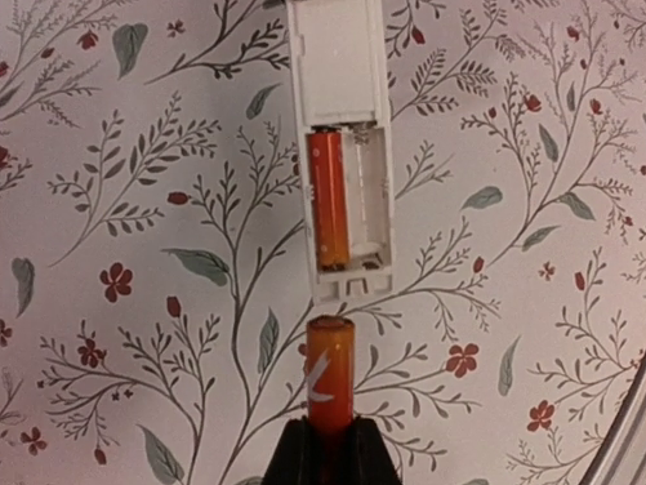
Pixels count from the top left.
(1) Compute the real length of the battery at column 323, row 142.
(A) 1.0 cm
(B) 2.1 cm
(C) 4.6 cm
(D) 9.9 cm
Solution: C
